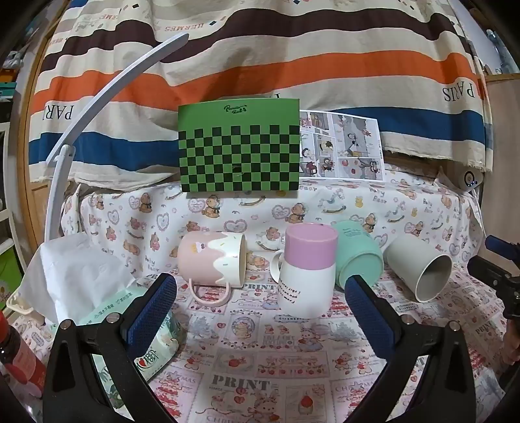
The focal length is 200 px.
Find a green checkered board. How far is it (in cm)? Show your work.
Pixel: (253, 157)
Opposite edges: (239, 125), (240, 190)
Span in the image = √((240 − 239)² + (190 − 125)²) = 65 px
True span ≈ 9.2 cm
Depth = focal length × true span ÷ span in the image = 200 × 9.2 ÷ 65 = 28.3 cm
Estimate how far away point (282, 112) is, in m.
0.243
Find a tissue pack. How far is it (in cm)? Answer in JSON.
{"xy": [170, 335], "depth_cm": 16.2}
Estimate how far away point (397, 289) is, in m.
0.256
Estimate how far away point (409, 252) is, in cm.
24.9
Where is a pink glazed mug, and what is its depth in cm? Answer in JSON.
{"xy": [305, 278], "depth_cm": 21.5}
